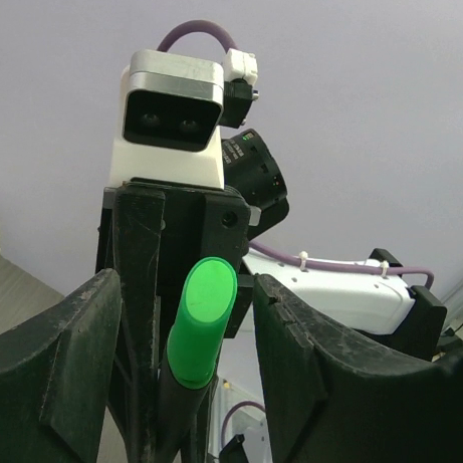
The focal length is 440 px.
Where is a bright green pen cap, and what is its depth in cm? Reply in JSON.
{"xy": [196, 334], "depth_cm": 12.2}
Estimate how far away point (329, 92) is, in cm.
70.4
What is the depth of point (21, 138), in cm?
76.1
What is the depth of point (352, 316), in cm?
39.7
